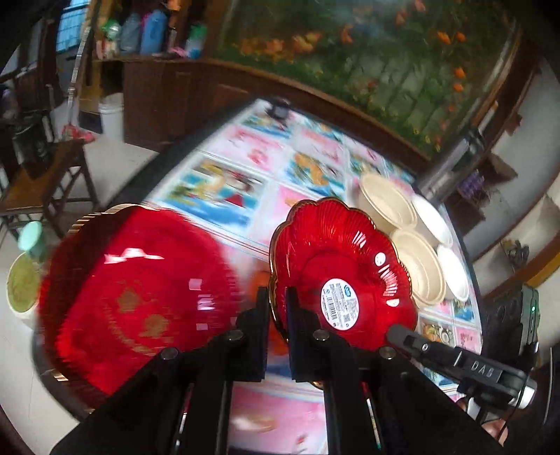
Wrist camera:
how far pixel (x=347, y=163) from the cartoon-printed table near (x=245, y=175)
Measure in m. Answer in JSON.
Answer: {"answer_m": 0.285}
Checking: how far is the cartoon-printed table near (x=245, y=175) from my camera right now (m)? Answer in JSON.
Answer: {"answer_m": 0.334}
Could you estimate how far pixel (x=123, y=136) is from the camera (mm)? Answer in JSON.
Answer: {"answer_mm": 1237}
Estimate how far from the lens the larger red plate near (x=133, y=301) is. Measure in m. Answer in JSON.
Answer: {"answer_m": 0.169}
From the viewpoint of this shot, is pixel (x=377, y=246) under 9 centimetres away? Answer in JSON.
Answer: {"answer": false}
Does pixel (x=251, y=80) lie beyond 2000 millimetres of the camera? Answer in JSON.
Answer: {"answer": false}
